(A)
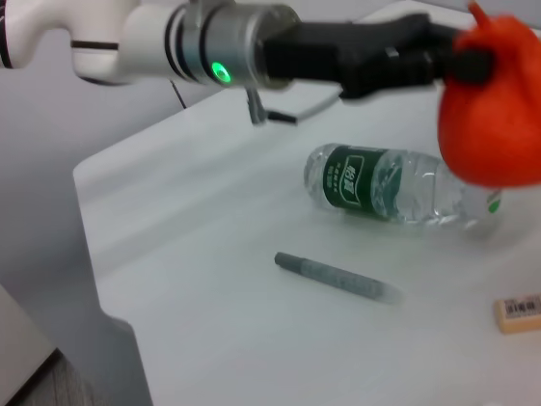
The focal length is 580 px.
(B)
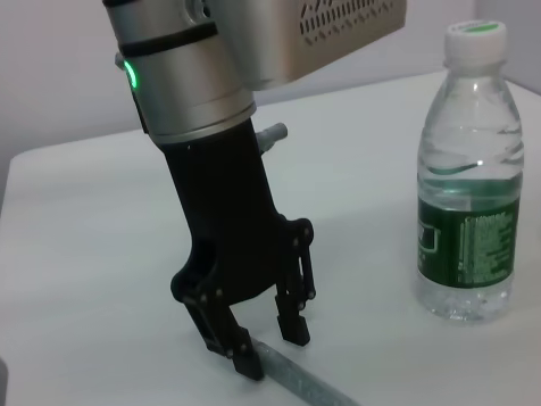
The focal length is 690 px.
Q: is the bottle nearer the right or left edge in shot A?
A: right
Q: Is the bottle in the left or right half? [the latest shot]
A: right
